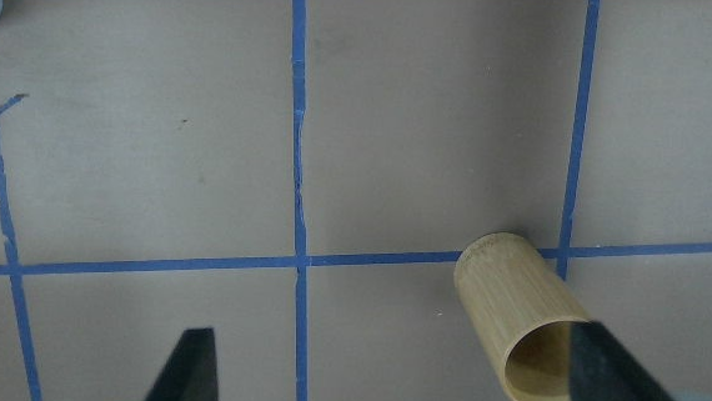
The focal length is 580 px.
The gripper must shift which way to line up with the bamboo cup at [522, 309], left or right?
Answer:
Should be right.
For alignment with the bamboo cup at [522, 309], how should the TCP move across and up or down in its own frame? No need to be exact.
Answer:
It's 0.11 metres right and 0.10 metres down.
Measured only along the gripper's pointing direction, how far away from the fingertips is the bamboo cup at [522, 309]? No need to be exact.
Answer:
0.25 metres forward.
